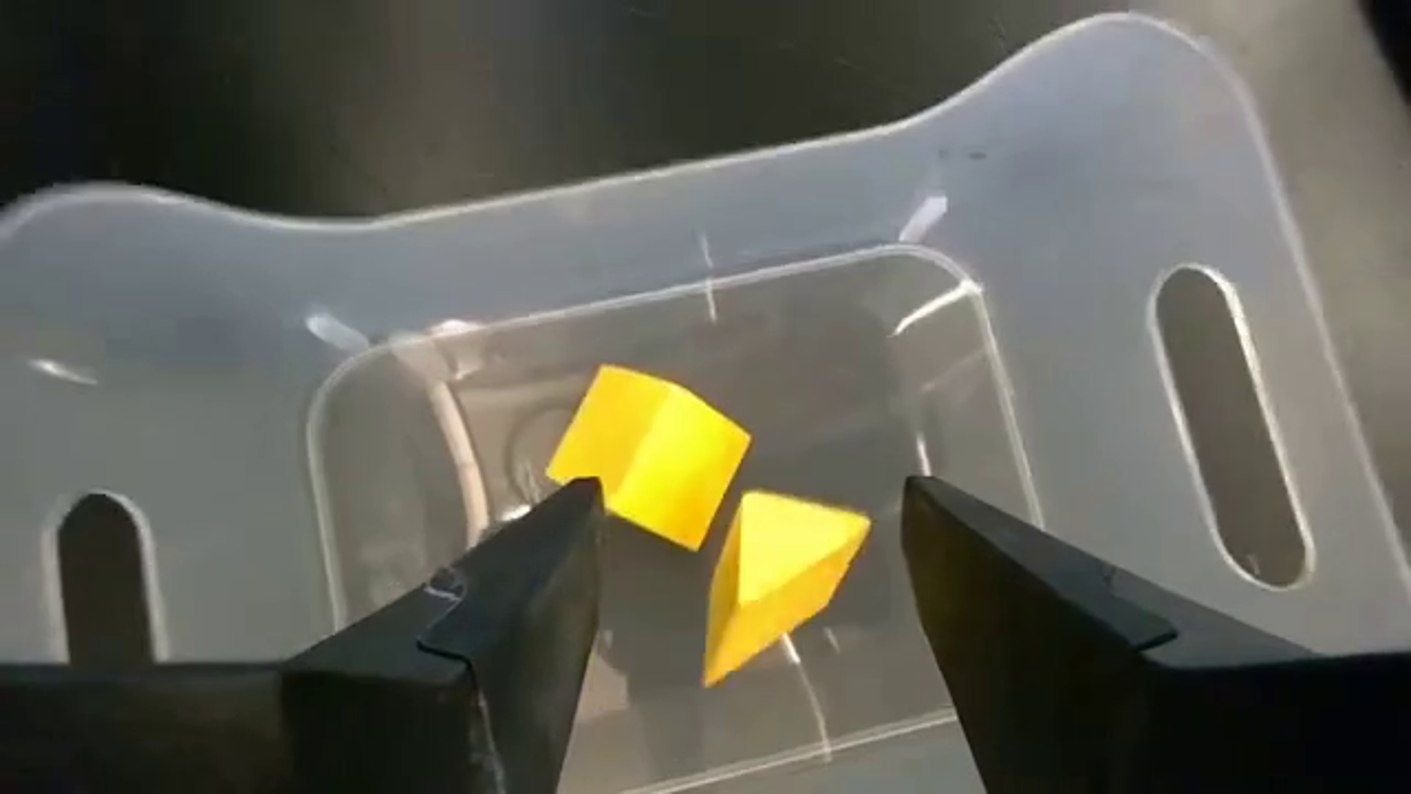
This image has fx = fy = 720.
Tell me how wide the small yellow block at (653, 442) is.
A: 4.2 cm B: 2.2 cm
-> A: 4.2 cm
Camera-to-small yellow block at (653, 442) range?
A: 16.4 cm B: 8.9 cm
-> A: 16.4 cm
